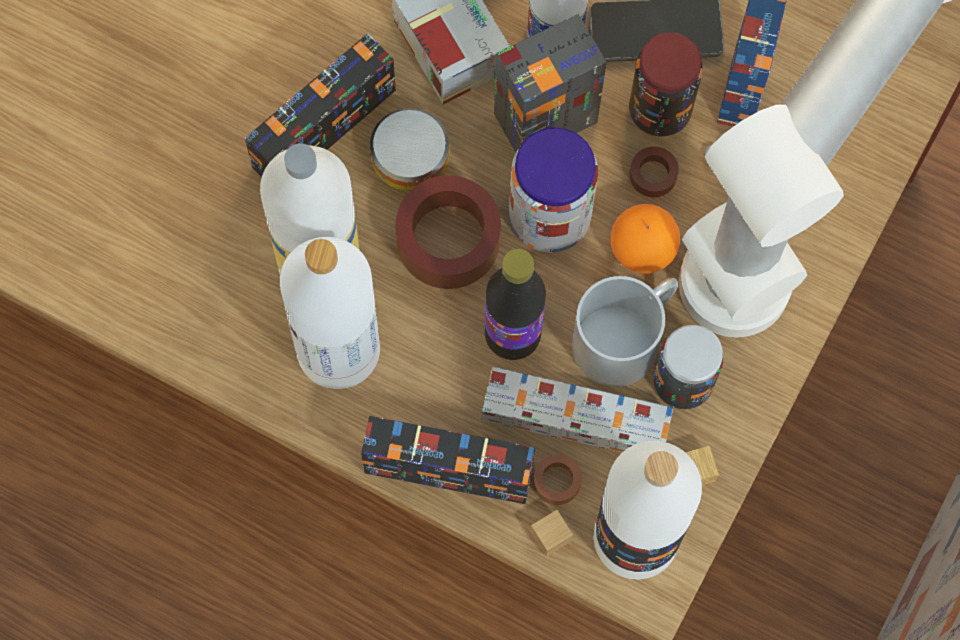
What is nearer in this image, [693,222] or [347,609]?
[693,222]

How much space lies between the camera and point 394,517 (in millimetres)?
3050

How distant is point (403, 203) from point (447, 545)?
0.774 m

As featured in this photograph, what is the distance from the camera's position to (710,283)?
7.622 feet

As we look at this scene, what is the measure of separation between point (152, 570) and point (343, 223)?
3.146 ft

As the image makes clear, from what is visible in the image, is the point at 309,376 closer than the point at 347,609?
Yes

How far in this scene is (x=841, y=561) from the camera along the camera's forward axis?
3038mm

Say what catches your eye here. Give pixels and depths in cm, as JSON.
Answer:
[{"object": "phone", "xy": [650, 19], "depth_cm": 250.2}, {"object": "box", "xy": [751, 60], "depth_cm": 231.9}]

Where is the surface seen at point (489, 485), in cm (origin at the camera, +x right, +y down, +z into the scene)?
(1.0, 16.7, 229.7)

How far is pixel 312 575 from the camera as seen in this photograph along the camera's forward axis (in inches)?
119.15

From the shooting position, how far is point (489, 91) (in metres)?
2.484

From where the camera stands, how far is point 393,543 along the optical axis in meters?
3.040

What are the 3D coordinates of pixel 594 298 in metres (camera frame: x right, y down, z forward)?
(0.119, -0.022, 2.355)

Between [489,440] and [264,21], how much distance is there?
0.562m

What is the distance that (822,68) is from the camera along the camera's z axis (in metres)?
2.120

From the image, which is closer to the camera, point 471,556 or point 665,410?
point 665,410

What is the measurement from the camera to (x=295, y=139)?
237.1 centimetres

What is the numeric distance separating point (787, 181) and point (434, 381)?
0.501 meters
